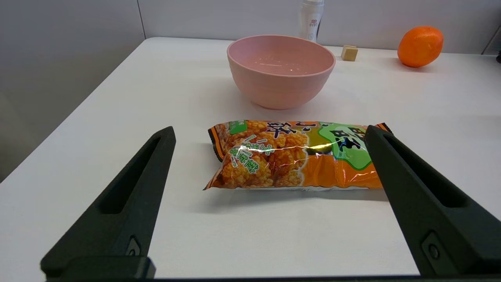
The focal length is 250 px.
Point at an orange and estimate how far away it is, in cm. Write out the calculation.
Location: (420, 45)
Edges: (416, 67), (424, 26)
Size in the image = sqrt((424 - 416)**2 + (67 - 26)**2) = 42 px
Real size ~ 7.8 cm
Depth = focal length * real size / size in the image = 250 * 7.8 / 42 = 46.4 cm
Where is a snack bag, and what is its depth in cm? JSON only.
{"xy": [297, 154], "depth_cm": 23.5}
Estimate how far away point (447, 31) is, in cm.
57.4
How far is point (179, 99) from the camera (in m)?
0.384
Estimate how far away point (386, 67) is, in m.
0.516
